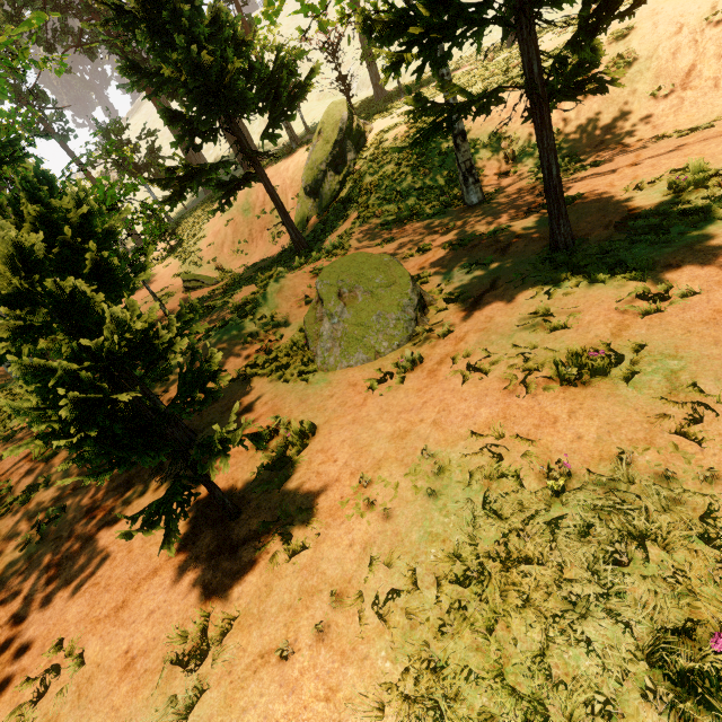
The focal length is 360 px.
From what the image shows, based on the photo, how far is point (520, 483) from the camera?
340cm

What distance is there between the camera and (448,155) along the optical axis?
14625 millimetres

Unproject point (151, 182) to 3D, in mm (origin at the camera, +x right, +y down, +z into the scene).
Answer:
(-8233, -7035, 14203)

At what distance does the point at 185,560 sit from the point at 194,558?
0.47ft

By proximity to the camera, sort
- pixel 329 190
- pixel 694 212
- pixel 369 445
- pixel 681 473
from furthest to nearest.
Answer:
pixel 329 190
pixel 694 212
pixel 369 445
pixel 681 473

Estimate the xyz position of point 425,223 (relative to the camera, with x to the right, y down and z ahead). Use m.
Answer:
(2.17, -4.59, 12.09)

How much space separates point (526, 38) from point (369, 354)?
5371 millimetres

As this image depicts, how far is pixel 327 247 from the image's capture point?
12.6 m

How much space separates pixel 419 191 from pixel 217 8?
10928 millimetres

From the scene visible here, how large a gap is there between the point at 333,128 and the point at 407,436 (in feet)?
61.6

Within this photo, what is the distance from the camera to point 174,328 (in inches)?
150

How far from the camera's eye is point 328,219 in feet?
60.0

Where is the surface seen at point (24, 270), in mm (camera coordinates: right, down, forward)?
(-2729, -736, 2926)

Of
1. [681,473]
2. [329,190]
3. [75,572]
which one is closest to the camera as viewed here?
[681,473]

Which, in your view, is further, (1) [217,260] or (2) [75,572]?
(1) [217,260]

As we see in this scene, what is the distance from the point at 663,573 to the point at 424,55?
7234 millimetres

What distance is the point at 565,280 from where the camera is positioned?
238 inches

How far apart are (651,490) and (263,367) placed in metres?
7.05

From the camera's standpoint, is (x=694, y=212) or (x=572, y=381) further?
(x=694, y=212)

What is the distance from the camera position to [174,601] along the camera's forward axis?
3.90 metres

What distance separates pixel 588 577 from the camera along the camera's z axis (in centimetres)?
260

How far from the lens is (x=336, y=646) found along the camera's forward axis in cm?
289
